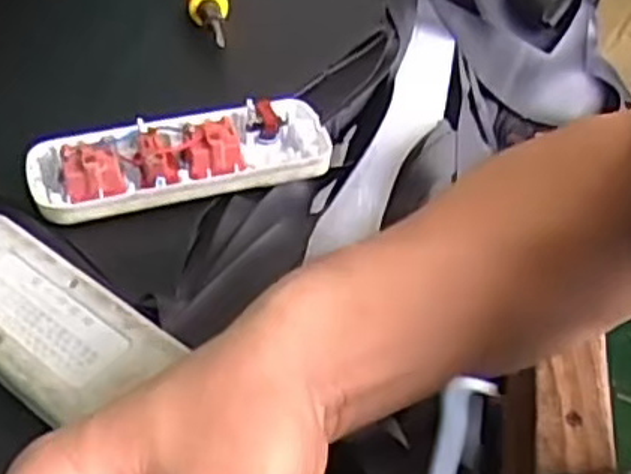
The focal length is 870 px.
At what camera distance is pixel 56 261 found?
396 millimetres

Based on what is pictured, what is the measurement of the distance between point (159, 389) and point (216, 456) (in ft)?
0.094

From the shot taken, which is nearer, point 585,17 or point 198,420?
point 198,420

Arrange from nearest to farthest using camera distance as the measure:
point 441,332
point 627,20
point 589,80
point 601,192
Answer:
1. point 441,332
2. point 601,192
3. point 589,80
4. point 627,20

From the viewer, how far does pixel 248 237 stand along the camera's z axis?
1.469ft

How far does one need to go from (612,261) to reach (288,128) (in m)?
0.217

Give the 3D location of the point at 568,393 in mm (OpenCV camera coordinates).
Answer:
(126, 78, 430)

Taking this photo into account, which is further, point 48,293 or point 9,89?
point 9,89

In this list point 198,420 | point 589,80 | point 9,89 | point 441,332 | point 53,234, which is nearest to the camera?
point 198,420

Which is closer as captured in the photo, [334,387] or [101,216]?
[334,387]

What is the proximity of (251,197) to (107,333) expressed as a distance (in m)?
0.134

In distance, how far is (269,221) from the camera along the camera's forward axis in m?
0.460

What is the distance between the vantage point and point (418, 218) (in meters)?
0.339

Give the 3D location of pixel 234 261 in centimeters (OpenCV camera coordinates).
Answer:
(-4.0, 1.2, 43.5)

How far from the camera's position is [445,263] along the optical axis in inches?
12.35

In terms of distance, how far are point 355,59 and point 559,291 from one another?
290mm

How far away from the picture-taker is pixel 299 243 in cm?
45.8

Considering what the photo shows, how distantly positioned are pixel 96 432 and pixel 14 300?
6.34 inches

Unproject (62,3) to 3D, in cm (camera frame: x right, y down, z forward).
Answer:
(-24.7, -22.8, 85.5)

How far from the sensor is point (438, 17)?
0.685m

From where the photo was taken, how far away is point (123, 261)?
1.410ft

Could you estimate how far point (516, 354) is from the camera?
0.345 m
